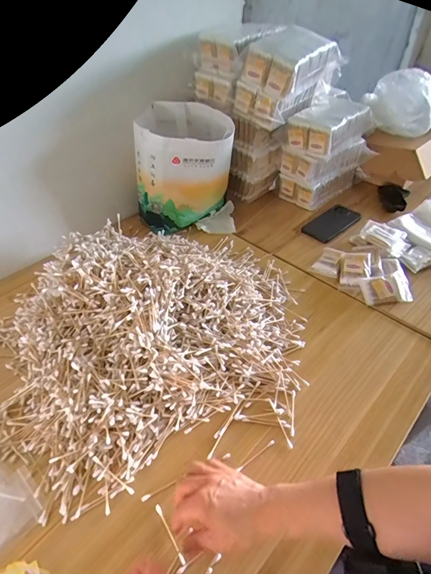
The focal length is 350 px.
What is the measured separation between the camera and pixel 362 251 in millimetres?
790

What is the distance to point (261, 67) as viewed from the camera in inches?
28.59

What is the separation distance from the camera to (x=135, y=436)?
52.2 centimetres

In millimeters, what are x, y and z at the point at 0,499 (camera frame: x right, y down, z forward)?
(-292, 289, 470)

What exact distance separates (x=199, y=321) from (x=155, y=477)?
25.7 centimetres

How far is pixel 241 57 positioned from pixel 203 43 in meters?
0.116

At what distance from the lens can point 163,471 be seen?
0.497 metres

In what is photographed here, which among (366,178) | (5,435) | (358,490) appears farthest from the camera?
(366,178)

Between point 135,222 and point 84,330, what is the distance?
0.417m

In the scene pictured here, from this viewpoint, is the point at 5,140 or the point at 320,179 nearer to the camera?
the point at 5,140

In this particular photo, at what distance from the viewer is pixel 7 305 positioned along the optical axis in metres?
0.744

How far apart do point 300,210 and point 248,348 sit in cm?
51.7

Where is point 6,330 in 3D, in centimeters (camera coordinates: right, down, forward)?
(-40.6, 8.5, 67.2)

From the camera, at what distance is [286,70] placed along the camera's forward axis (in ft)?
2.327

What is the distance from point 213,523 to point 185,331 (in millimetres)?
303

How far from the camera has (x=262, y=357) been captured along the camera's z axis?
597 mm

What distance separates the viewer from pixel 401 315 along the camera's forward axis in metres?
0.688

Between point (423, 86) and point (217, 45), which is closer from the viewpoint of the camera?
point (217, 45)

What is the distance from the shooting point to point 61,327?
0.621 m

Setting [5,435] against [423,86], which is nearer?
[5,435]

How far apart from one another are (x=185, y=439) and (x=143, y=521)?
116mm

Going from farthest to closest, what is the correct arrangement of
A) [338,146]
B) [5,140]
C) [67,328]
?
[338,146] > [5,140] > [67,328]

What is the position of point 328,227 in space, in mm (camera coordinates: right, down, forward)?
(279, -147, 852)
